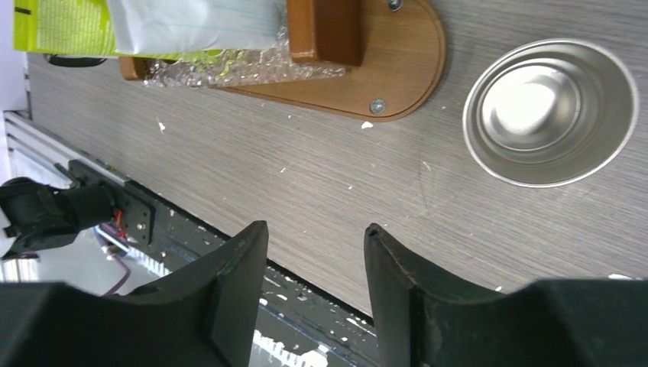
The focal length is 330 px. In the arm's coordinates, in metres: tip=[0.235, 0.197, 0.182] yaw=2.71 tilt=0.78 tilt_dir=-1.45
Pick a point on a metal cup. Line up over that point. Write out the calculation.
Metal cup: pixel (550, 111)
Spot straight below the gripper: (403, 168)
Error right in the picture ≈ 0.105 m
Error up in the picture ≈ 0.052 m
Picture right, in the arm's axes = (cos(yaw), sin(yaw)) = (cos(2.71), sin(2.71)) = (-0.908, 0.418)
Picture up, in the arm's axes = (-sin(yaw), cos(yaw)) = (-0.418, -0.908)
Move = error right × picture right + error up × picture up = 0.105 × (-0.908, 0.418) + 0.052 × (-0.418, -0.908) = (-0.117, -0.003) m
Target = tip + move = (0.235, 0.197) + (-0.117, -0.003) = (0.118, 0.194) m
Length of the move = √((-0.117)² + (-0.003)²) = 0.117 m
Lined up to begin with (within 0.02 m)? 0.117 ≥ 0.02, so no
